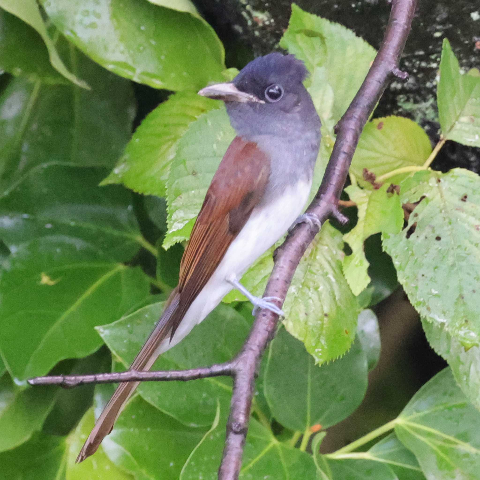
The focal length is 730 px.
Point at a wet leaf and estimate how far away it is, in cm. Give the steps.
Position in the image: (312, 384)
Opposite edges: (264, 379), (366, 389)
Apparent size = sqrt((366 - 264)^2 + (389 - 379)^2) = 102 px
Real size: about 4.3 cm
Depth = focal length * real size / apparent size = 730 * 4.3 / 102 = 30.8 cm
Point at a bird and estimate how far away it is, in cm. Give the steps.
Position in the image: (238, 208)
Opposite edges: (79, 461), (304, 66)
Apparent size = sqrt((304 - 79)^2 + (461 - 66)^2) = 455 px
Real size: about 16.8 cm
Depth = focal length * real size / apparent size = 730 * 16.8 / 455 = 27.0 cm
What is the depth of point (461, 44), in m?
0.303
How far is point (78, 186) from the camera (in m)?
0.345
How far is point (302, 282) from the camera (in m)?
0.268
